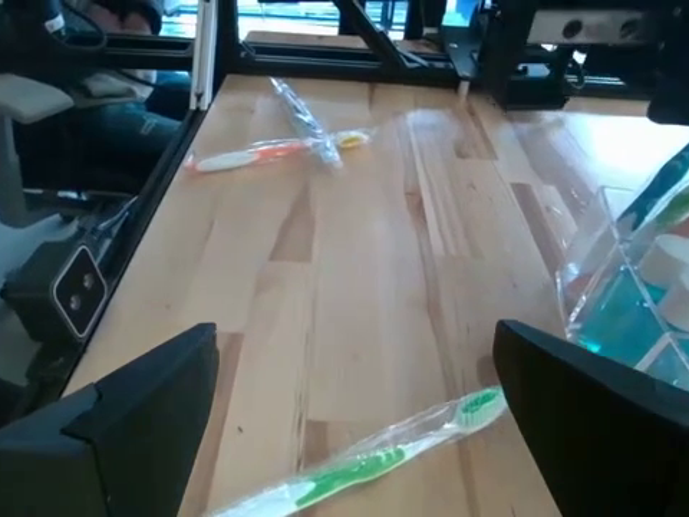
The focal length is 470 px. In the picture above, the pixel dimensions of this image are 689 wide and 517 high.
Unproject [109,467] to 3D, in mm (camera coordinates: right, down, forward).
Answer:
(-31, 27, 59)

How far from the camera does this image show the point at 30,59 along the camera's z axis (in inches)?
22.76

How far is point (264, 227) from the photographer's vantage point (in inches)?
14.38

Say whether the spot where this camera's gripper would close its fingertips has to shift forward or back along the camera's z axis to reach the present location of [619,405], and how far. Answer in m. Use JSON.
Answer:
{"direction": "back", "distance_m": 0.039}

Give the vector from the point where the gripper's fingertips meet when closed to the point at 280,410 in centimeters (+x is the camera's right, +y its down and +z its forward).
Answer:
(-4.0, 6.5, 14.3)

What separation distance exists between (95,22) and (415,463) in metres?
0.657

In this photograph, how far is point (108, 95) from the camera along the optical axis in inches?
35.63

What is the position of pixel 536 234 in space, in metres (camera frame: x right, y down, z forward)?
(0.156, -0.019, 0.387)

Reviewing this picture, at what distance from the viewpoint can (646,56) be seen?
0.169 metres

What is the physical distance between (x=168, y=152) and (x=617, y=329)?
0.386m

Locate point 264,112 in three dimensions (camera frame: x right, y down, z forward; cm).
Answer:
(-8.9, -16.2, 51.0)

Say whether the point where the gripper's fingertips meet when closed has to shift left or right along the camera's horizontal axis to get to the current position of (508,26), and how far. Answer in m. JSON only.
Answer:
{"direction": "right", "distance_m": 0.047}

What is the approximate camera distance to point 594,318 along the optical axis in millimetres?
284

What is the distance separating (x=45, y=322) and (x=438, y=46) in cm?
61.7

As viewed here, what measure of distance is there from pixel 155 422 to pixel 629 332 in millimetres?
251

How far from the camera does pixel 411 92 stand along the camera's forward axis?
1.892 feet

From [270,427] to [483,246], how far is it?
21.8 centimetres

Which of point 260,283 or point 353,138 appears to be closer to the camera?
point 260,283

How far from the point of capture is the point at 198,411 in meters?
0.091

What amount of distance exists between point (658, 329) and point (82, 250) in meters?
0.303

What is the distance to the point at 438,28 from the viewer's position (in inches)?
27.53

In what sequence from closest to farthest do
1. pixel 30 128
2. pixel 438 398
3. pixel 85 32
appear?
pixel 438 398
pixel 85 32
pixel 30 128

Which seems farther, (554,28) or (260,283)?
(260,283)

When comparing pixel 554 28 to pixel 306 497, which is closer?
pixel 554 28

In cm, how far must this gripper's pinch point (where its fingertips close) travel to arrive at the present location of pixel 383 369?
17.6

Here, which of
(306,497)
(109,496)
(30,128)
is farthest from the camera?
(30,128)

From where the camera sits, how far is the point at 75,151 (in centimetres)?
93.1
